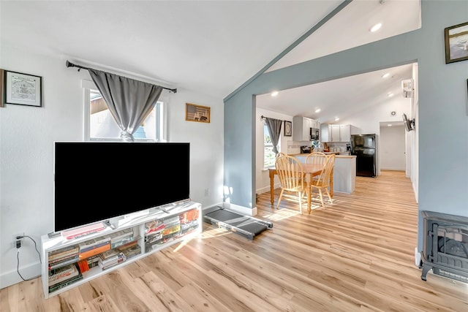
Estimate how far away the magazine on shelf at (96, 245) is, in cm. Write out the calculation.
Edges: (79, 249), (110, 238)
Physical size ~ 31.2 cm
Size in the image = sqrt((110 - 79)**2 + (249 - 238)**2) = 33 px
Focal length ~ 190 px
Depth = focal length * physical size / size in the image = 190 * 31.2 / 33 = 179.6 cm
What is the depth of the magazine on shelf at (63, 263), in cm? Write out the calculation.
Edges: (48, 267), (78, 258)
Physical size ~ 26.8 cm
Size in the image = sqrt((78 - 48)**2 + (267 - 258)**2) = 31 px
Depth = focal length * physical size / size in the image = 190 * 26.8 / 31 = 164.3 cm
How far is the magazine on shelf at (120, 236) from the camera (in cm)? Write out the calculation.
Edges: (110, 240), (133, 234)
Physical size ~ 25.1 cm
Size in the image = sqrt((133 - 110)**2 + (240 - 234)**2) = 24 px
Depth = focal length * physical size / size in the image = 190 * 25.1 / 24 = 198.7 cm
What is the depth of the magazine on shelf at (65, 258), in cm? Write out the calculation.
Edges: (48, 259), (78, 252)
Physical size ~ 27.1 cm
Size in the image = sqrt((78 - 48)**2 + (259 - 252)**2) = 31 px
Depth = focal length * physical size / size in the image = 190 * 27.1 / 31 = 166.1 cm
